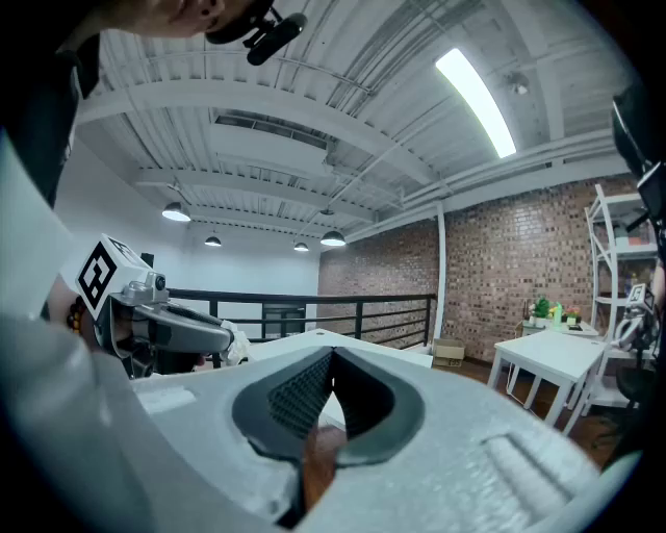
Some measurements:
more distant of the spot at 212,273 / the spot at 413,262	spot at 212,273
more distant of the spot at 246,244 / the spot at 451,186	spot at 246,244
more distant of the spot at 269,311 / the spot at 221,198	spot at 269,311
lens-to-spot at 274,248 distance (meters)	5.5
straight-line distance the spot at 413,262 to the spot at 246,244 (meters)	5.2
measured distance the spot at 451,186 to the spot at 269,311 (meters)	6.5
